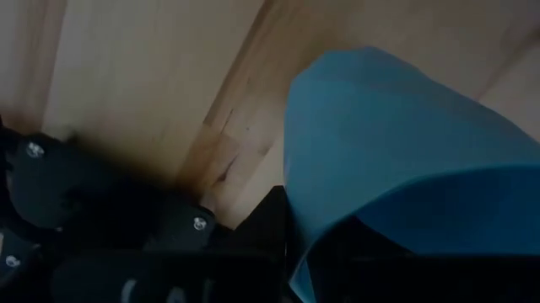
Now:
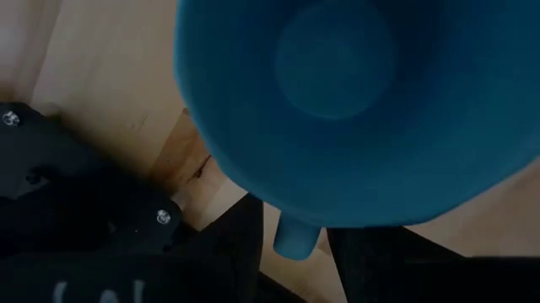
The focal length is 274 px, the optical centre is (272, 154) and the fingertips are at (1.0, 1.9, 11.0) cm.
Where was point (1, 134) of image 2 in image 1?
[27, 165]
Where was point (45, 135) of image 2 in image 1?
[71, 161]
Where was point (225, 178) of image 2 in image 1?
[250, 178]
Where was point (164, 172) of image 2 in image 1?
[189, 179]
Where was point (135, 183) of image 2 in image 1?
[167, 196]
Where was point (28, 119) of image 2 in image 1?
[51, 149]
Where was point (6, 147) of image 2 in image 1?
[34, 177]
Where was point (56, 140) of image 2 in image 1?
[82, 165]
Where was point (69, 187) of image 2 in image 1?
[103, 206]
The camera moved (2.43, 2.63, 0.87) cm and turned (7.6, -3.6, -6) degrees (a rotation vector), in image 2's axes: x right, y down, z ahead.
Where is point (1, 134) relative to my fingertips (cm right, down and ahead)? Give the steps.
Match in image 1: (27, 165)
Lens distortion: small
Corrected for the turn = (27, 165) rotated by (-7.6, 3.6, 6) degrees = (53, 176)
Shift in x = 53 - 1 = 52 px
Pixels from centre = 53 - 272 = -219 px
Depth = (focal length · move right - pixels from centre · move ahead) / shift = (274 · 2.43 - (-219) · 0.87) / 52 = (665.82 - (-190.53)) / 52 = 856.35 / 52 = 16.5 cm
Right of the camera ≈ -16.5 cm
Down from the camera ≈ -1.2 cm
Offset = (right, down, depth) - fingertips = (-16.5, -1.2, 16.5) - (1.0, 1.9, 11.0) = (-17.5, -3.1, 5.5) cm
Between the fingers? no
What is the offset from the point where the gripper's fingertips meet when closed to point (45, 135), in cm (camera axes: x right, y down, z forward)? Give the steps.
Match in image 1: (71, 161)
Lens distortion: small
Corrected for the turn = (71, 161) rotated by (-7.6, 3.6, 6) degrees = (94, 177)
Shift in x = 94 - 45 = 49 px
Pixels from centre = 94 - 272 = -178 px
Depth = (focal length · move right - pixels from centre · move ahead) / shift = (274 · 2.43 - (-178) · 0.87) / 49 = (665.82 - (-154.86)) / 49 = 820.68 / 49 = 16.7 cm
Right of the camera ≈ -14.0 cm
Down from the camera ≈ -1.2 cm
Offset = (right, down, depth) - fingertips = (-14.0, -1.2, 16.7) - (1.0, 1.9, 11.0) = (-15.0, -3.1, 5.7) cm
Between the fingers? no
